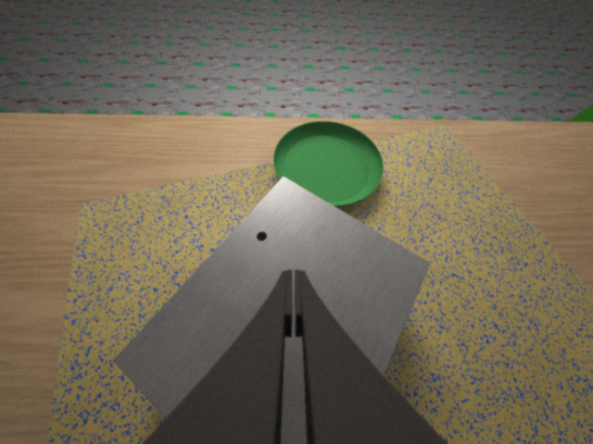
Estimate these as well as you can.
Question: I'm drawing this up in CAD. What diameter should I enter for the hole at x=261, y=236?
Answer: 0.9 cm

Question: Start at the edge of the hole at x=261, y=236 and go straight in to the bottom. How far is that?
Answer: 1.2 cm

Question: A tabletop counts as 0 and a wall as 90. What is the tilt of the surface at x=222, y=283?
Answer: 0°

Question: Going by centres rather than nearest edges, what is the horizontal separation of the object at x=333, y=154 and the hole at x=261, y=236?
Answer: 16.3 cm

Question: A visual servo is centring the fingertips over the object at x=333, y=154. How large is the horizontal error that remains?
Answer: 20.0 cm

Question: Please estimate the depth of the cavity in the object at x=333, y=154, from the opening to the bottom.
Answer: 1.6 cm

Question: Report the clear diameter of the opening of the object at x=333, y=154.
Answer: 15.2 cm

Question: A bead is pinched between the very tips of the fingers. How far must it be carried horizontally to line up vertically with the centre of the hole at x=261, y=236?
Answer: 5.5 cm

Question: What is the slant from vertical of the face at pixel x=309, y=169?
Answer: 90°

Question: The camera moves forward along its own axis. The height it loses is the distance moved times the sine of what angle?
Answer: 63°

